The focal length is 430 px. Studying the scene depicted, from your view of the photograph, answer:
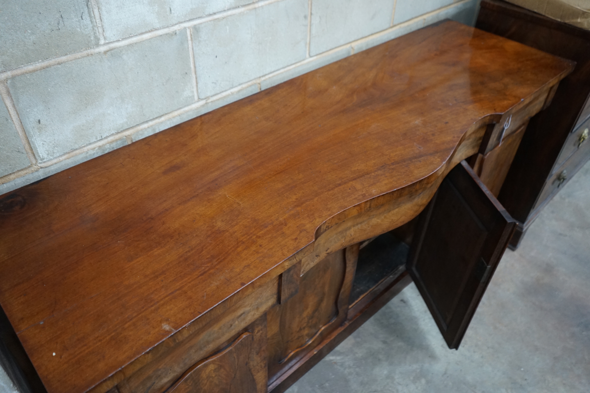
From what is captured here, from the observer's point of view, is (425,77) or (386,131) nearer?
(386,131)

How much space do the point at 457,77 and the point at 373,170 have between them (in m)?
0.57

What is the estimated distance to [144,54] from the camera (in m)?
1.01

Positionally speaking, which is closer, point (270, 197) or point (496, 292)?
point (270, 197)

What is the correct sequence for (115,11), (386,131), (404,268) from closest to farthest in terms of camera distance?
(115,11) < (386,131) < (404,268)

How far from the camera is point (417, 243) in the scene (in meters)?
1.53

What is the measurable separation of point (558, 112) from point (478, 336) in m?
0.89

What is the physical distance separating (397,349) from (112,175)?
1.17 meters

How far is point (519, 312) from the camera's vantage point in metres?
1.72

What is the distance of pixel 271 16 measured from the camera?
1.22 m

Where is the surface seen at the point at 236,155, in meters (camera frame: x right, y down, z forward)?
(-0.14, -0.10, 1.04)

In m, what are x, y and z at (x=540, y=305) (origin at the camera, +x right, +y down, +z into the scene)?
(0.99, 0.44, 1.75)

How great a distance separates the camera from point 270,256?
81 centimetres

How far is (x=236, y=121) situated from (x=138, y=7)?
0.35 m

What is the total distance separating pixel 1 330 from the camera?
0.85 meters

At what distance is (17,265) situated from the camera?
773 millimetres

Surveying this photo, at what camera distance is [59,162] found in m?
0.99

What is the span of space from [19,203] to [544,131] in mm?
1752

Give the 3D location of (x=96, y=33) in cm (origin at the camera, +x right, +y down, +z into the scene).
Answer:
(-42, -34, 92)

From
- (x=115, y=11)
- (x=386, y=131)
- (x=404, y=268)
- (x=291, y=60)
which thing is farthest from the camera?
(x=404, y=268)

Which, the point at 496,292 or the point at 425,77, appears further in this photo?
the point at 496,292

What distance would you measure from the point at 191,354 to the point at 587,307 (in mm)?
1656

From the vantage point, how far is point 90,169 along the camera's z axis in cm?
99
